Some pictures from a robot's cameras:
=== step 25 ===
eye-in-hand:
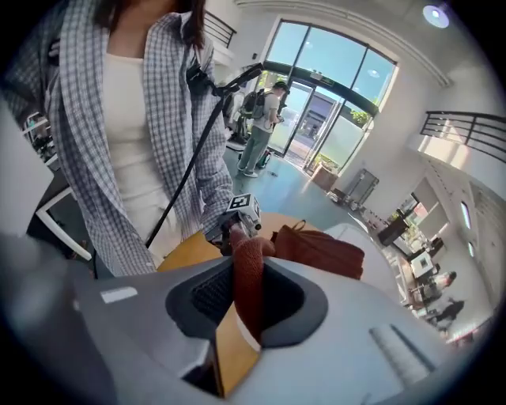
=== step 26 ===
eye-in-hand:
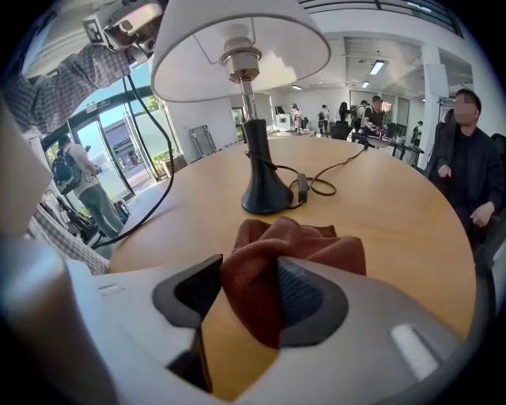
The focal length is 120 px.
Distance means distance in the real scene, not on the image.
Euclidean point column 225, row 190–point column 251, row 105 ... 186 millimetres
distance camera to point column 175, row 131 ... 2687 millimetres
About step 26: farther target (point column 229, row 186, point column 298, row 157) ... point column 298, row 157
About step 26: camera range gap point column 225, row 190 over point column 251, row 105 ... 132 millimetres
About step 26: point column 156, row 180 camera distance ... 2877 millimetres
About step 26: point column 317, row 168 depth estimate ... 293 millimetres
